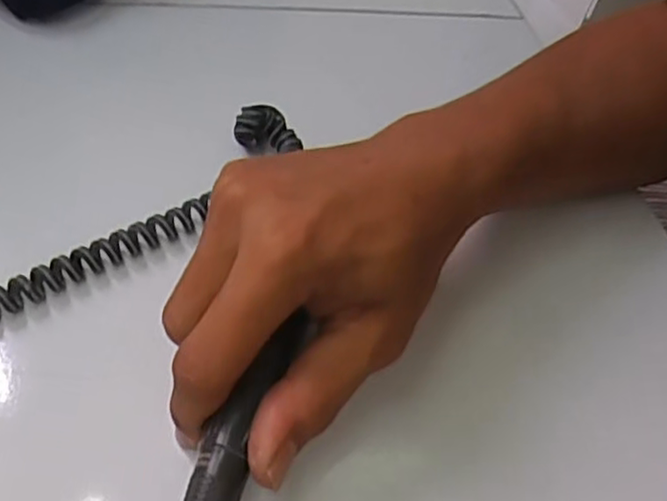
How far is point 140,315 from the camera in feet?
0.95

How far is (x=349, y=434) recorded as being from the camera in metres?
0.27

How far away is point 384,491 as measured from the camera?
263mm

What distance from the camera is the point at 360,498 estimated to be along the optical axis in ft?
0.85

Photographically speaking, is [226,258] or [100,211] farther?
[100,211]

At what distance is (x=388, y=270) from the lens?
24.0cm

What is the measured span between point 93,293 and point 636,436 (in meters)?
0.25

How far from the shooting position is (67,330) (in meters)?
0.28

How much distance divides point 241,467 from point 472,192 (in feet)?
0.46

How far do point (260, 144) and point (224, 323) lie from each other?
168 mm

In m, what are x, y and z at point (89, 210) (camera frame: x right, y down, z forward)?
(-0.240, -0.039, 0.628)

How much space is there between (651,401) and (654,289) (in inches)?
2.56

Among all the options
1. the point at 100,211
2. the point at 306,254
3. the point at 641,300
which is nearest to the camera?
the point at 306,254

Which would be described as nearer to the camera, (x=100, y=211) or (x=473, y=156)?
(x=473, y=156)

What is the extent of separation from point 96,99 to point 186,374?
0.39 m

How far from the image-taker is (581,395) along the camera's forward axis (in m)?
0.32

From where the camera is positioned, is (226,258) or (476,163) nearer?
(226,258)

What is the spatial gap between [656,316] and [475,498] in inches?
5.86

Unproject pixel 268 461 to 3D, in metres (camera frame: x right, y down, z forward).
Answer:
(-0.022, 0.069, 0.223)

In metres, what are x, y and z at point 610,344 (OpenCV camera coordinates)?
(0.131, 0.044, 0.340)

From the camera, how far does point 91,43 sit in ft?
1.59

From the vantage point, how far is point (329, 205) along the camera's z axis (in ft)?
0.78

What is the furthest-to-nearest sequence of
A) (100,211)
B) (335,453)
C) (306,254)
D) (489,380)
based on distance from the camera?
(100,211) > (489,380) > (335,453) > (306,254)
